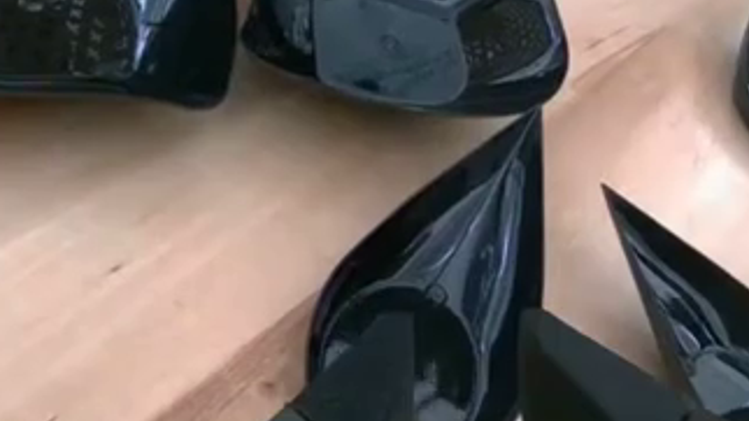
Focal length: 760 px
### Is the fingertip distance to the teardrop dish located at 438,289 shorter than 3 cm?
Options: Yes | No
No

